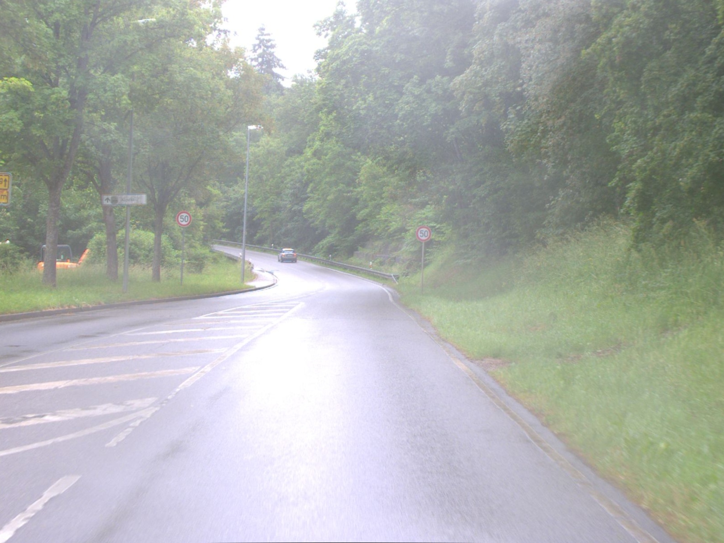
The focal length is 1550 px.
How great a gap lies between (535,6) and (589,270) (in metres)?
9.79

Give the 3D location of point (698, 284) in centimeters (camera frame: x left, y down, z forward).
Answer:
(-527, 20, 2441)

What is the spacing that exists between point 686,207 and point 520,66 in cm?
1768

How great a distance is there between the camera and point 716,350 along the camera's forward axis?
1850 centimetres

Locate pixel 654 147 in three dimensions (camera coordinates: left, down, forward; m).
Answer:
(-5.87, -2.47, 31.18)

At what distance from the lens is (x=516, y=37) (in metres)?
42.7

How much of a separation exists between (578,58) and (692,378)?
18705mm

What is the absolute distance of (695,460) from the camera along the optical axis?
10904mm

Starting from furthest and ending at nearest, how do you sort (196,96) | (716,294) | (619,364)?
(196,96) → (716,294) → (619,364)

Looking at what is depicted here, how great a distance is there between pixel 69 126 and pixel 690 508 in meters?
36.6

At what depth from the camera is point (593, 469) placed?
10762 mm

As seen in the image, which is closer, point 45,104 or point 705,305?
point 705,305

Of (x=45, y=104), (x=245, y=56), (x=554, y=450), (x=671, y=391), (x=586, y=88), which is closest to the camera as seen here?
(x=554, y=450)

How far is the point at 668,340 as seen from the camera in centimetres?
2051

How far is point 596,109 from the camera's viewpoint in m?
36.3

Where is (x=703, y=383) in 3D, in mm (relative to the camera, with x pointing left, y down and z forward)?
(-3670, 1197, 16749)

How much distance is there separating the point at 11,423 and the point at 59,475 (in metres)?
3.19

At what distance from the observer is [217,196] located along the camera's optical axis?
65.7m

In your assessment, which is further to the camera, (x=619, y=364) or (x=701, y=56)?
(x=701, y=56)

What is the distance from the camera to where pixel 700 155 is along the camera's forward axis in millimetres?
26896

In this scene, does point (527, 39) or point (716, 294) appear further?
point (527, 39)

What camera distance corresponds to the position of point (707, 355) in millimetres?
17993

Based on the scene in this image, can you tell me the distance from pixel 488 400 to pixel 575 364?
4.19 meters
